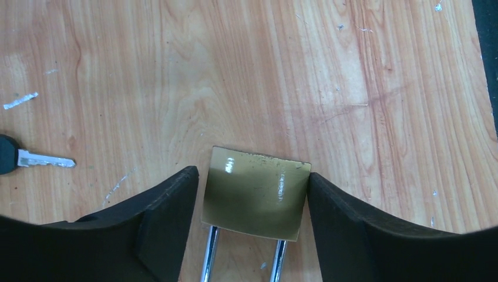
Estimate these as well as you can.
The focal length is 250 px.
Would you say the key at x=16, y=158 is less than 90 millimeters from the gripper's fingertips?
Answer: No.
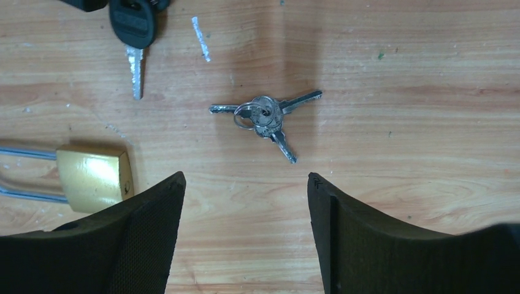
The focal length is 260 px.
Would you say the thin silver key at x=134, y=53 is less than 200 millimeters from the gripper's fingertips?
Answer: Yes.
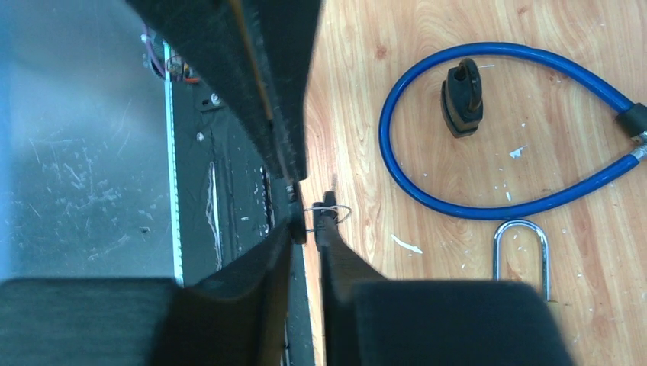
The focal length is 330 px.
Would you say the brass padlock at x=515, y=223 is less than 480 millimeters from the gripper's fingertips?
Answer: Yes.
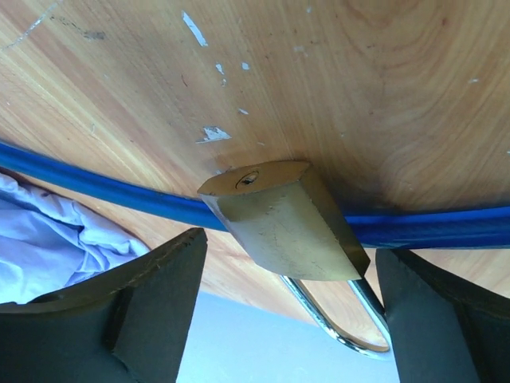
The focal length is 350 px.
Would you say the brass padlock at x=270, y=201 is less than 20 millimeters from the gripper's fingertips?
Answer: No.
